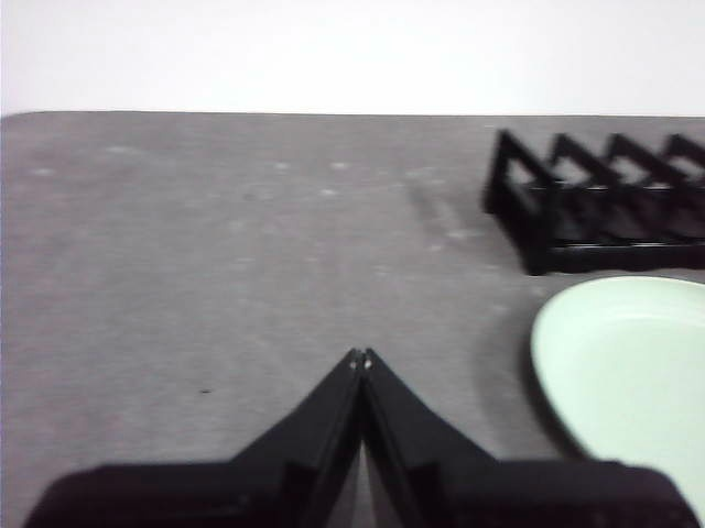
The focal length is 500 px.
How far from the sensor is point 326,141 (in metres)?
0.618

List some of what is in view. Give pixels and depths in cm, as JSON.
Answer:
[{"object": "green plate", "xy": [633, 380], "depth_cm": 29.2}]

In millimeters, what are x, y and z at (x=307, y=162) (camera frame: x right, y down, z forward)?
(-59, -115, 559)

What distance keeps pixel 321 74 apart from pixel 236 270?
41.3cm

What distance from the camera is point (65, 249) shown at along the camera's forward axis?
1.265 ft

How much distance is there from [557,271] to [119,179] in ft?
1.357

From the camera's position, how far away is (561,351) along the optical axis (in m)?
0.297

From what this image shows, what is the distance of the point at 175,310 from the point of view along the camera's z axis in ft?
1.082

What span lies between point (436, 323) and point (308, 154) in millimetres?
318

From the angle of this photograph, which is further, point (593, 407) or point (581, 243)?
point (581, 243)

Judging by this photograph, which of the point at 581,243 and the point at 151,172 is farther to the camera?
the point at 151,172

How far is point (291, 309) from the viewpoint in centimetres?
33.6

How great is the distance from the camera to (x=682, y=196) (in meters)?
0.385

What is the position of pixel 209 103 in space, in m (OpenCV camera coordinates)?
(-0.207, -0.221, 0.689)

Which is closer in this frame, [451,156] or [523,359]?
[523,359]

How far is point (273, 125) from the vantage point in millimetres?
657

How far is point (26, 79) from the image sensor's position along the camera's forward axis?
64.4 centimetres

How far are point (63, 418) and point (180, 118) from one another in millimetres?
498
